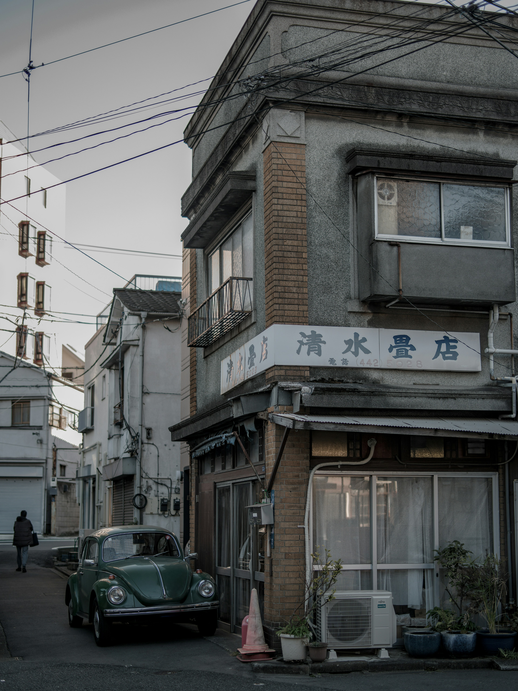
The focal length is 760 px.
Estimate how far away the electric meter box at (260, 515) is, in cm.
1025.8
